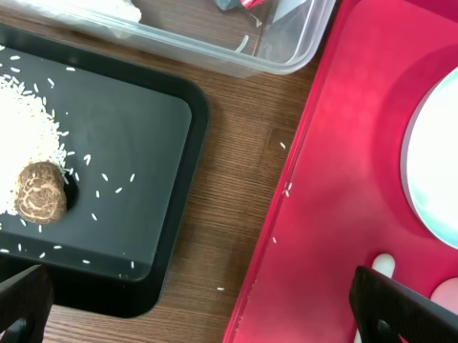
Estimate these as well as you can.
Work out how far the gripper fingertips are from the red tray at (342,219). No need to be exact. 232 millimeters
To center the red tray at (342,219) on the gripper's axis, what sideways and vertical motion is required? right 129 millimeters, down 94 millimeters
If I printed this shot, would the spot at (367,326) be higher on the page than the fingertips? no
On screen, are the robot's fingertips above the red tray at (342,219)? no
